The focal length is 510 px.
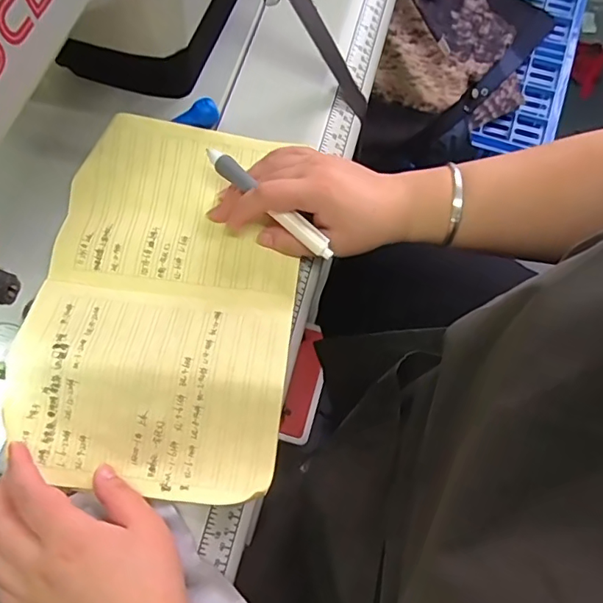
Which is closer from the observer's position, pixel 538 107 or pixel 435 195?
pixel 435 195

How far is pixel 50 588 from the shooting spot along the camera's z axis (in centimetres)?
28.3

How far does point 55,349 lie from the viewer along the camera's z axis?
14.06 inches

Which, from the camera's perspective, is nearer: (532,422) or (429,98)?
(532,422)

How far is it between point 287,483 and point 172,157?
2.447ft

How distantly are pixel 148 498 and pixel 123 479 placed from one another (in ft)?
0.073

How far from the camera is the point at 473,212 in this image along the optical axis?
395 mm

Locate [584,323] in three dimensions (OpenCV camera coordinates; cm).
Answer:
(12.4, 1.0, 22.5)

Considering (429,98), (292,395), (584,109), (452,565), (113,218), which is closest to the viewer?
(452,565)

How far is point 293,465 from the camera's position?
1.005 m

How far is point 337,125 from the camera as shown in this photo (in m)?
0.458

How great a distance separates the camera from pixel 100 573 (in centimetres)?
28.3

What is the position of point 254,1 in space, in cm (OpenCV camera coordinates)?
(-4.4, -28.5, 48.9)

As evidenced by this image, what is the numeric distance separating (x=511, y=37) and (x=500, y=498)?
35.16 inches

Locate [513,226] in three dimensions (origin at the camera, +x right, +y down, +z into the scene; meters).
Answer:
(0.160, -0.056, 0.388)

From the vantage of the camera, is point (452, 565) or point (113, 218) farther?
point (113, 218)

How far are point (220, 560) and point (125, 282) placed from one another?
0.211 meters

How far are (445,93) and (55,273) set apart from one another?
661mm

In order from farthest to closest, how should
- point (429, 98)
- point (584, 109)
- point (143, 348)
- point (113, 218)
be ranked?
point (584, 109)
point (429, 98)
point (113, 218)
point (143, 348)

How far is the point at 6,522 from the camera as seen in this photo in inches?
11.63

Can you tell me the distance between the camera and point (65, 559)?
0.923 ft

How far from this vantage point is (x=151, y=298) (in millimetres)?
386

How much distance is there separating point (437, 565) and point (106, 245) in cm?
31.8
